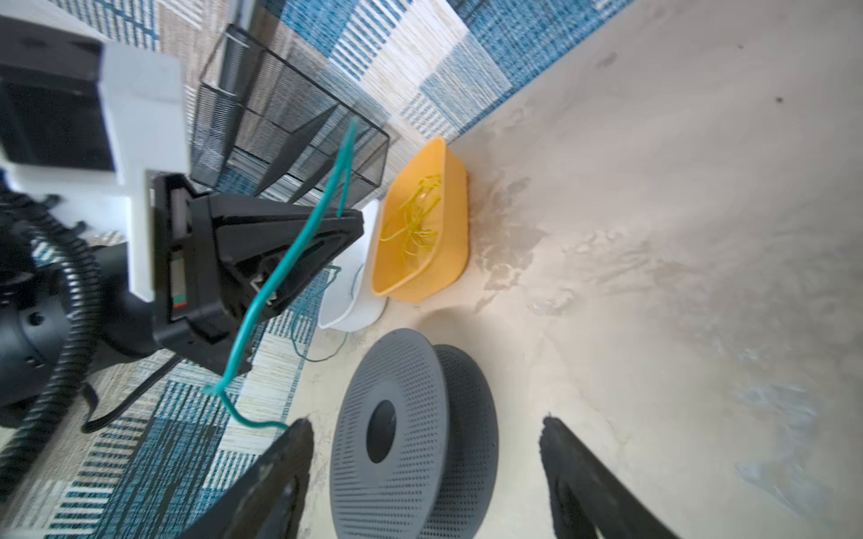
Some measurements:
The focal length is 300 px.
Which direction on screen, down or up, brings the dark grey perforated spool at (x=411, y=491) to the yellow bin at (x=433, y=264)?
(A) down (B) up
B
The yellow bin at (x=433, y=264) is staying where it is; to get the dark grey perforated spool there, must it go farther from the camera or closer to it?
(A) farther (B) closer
A
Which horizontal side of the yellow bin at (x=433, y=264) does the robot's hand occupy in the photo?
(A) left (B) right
A
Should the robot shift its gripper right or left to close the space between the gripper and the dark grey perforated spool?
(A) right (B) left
B
